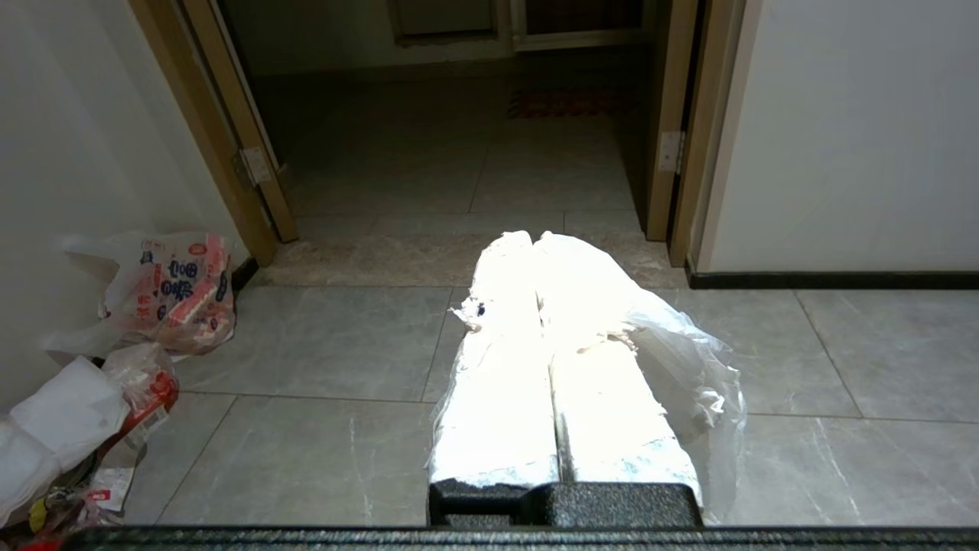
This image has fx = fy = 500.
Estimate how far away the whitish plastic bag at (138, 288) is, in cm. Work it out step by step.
Real span ≈ 24.1 cm
Endpoints: (137, 232), (140, 340)
Span in the image = √((140 - 137)² + (340 - 232)²) = 108 px
Distance = focal length × real span / span in the image = 500 × 24.1 / 108 = 111.6 cm
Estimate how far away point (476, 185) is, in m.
1.703
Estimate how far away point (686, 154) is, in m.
1.121
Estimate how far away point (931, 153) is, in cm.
92.0
